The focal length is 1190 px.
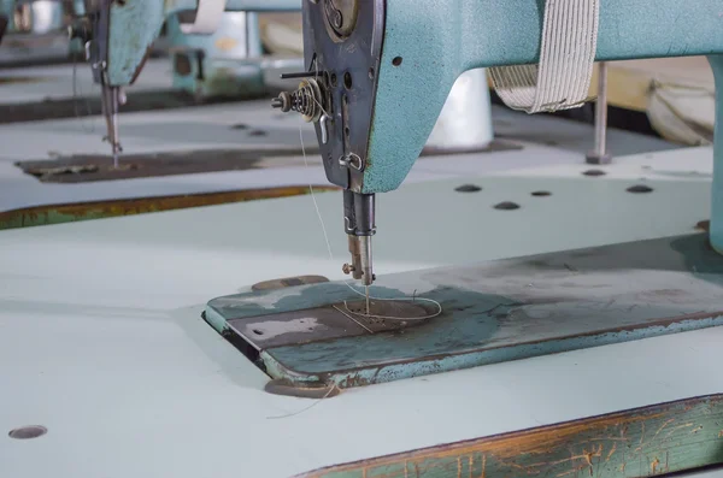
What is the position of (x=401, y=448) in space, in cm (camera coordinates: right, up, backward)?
(4, -19, -107)

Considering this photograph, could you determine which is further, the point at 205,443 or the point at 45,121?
the point at 45,121

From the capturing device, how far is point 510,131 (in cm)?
310

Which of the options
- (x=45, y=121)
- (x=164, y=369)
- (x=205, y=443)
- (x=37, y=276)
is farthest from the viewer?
(x=45, y=121)

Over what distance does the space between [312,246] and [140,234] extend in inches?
12.2

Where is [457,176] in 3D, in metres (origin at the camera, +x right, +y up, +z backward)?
(0.20, 0.13, -2.47)

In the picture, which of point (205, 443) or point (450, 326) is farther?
point (450, 326)

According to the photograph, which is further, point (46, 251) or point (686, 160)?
point (686, 160)

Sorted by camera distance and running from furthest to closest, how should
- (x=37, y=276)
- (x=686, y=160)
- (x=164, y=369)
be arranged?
(x=686, y=160)
(x=37, y=276)
(x=164, y=369)

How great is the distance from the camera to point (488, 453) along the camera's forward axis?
1075 millimetres

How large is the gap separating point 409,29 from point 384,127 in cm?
11

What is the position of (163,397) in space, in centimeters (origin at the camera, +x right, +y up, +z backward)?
(-20, -16, -122)

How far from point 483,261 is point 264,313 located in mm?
368

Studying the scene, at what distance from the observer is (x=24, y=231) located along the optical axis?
79.6 inches

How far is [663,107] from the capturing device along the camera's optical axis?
2891mm

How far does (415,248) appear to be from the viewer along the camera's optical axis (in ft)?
6.04

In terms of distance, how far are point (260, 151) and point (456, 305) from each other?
4.60ft

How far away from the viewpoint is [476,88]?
282cm

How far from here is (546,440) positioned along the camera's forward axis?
1.09 m

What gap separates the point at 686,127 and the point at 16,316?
1.81 meters

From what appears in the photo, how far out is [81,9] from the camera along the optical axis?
4316 mm

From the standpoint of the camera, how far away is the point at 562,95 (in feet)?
4.61

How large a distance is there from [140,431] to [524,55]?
0.61 metres
